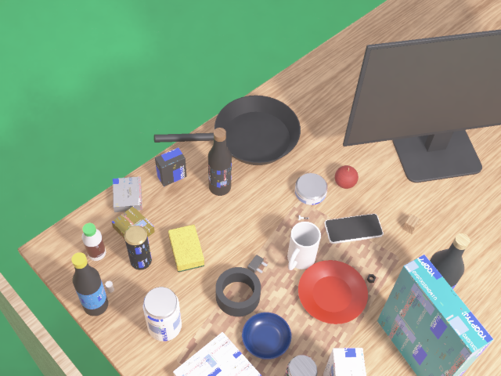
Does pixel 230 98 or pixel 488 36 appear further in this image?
pixel 230 98

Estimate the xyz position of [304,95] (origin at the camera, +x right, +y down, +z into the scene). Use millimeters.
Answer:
(162, -273, 2009)

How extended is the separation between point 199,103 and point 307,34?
664 millimetres

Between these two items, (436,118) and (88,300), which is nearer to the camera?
(88,300)

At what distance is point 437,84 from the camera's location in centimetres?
163.8

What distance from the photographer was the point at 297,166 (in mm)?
1863

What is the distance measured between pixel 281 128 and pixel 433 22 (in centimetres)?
68.6

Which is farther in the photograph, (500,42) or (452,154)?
(452,154)

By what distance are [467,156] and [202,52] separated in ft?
5.131

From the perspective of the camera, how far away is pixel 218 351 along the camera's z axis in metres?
1.526

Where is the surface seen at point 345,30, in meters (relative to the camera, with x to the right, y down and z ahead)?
(0.305, -0.506, 2.172)

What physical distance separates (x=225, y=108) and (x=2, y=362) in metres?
1.162

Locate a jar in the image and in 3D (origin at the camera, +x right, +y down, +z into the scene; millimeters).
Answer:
[162, 313], at (-190, 271, 1460)

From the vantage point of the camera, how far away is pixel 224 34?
3.176 m

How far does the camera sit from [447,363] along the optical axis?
1.389 m

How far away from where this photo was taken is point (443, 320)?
52.30 inches

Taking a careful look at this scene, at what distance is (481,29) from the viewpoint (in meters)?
2.197

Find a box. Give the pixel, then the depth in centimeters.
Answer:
(171, 167), 175.7 centimeters

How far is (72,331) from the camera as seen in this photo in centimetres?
233.4
